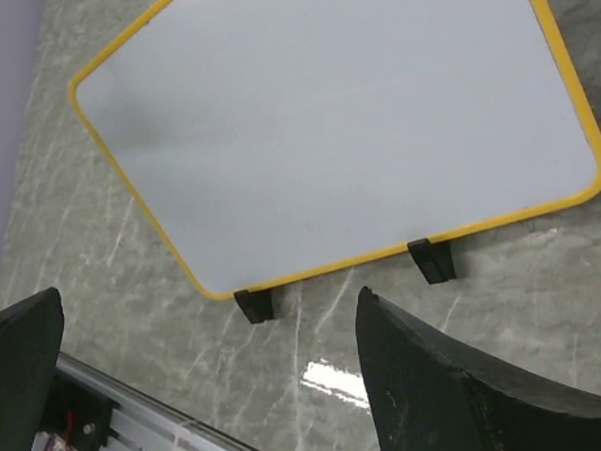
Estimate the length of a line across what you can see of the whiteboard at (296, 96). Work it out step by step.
Real size ≈ 30.3 cm
Endpoints: (103, 149), (556, 27)
Size in pixels = √((556 − 103)² + (149 − 27)²) = 469 px
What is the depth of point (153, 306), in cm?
53.1
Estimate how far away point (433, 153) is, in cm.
28.5
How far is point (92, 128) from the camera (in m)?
0.402
